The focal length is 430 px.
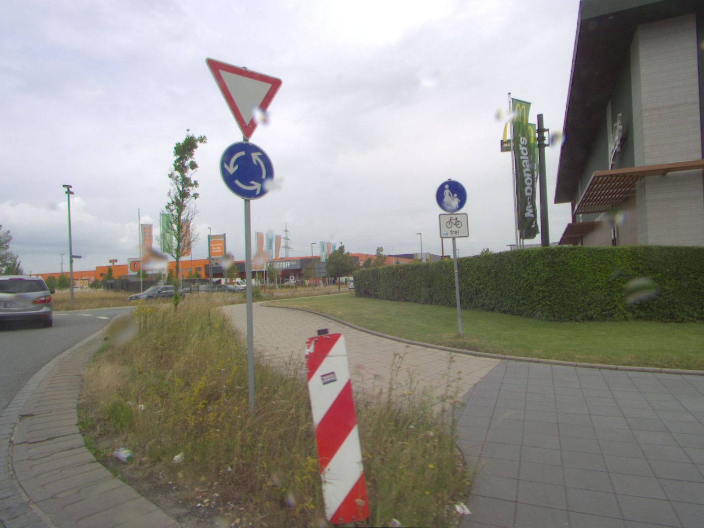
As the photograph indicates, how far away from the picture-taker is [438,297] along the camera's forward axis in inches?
607

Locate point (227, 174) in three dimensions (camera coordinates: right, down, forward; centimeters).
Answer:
(-126, -88, 453)

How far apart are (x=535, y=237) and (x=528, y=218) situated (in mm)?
6786

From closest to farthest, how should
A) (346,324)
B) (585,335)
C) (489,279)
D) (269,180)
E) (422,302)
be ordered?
(269,180) < (585,335) < (346,324) < (489,279) < (422,302)

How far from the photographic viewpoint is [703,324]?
27.2 feet

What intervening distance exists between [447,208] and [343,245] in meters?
38.3

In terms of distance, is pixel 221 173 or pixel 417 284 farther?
pixel 417 284

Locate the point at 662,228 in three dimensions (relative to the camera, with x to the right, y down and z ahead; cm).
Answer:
(1006, -112, 1339)

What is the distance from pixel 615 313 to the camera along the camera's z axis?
9.16m

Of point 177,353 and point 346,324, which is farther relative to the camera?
point 346,324

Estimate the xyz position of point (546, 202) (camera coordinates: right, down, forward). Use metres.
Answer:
(24.23, -7.35, 52.55)

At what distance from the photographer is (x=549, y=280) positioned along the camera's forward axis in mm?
9902

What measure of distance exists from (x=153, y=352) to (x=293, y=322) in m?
5.18

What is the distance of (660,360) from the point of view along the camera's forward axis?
5651 mm

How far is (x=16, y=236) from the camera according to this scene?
4550 centimetres

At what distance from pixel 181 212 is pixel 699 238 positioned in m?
16.6

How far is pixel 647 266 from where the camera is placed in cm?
873

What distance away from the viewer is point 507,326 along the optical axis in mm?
9686

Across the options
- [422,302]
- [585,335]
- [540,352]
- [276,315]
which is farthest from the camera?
[422,302]

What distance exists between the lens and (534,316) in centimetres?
1046

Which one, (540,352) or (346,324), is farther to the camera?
(346,324)

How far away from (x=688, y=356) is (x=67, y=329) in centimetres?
1468

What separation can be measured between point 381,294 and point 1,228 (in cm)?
4190
